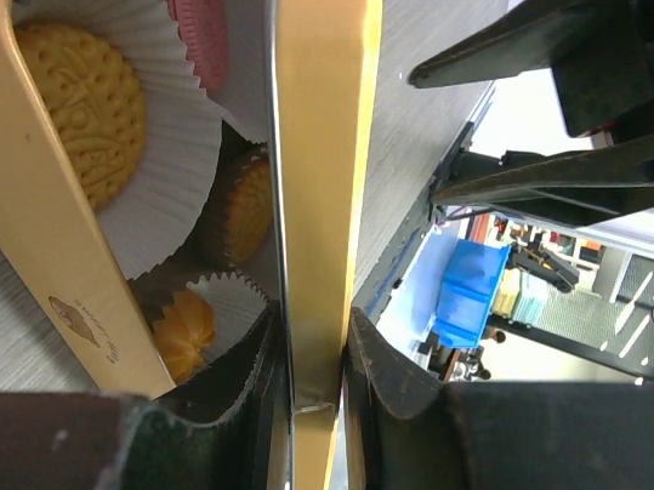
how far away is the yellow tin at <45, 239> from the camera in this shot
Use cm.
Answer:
11.3 cm.
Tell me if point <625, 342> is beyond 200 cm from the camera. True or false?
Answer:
True.
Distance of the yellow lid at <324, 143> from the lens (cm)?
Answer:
7.3 cm.
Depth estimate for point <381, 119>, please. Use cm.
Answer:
37.7 cm.
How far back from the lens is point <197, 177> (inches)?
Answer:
6.5 in.
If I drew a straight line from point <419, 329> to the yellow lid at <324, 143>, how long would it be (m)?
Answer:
0.908 m.
